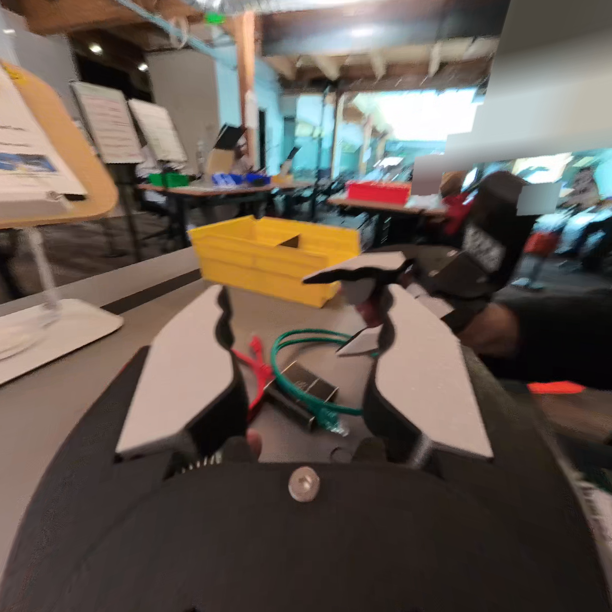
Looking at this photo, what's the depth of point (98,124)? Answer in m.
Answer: 1.226 meters
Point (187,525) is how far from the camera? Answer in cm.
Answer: 4.4 centimeters
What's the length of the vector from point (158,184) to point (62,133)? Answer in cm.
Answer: 239.3 centimeters
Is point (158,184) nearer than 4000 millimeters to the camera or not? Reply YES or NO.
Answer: YES
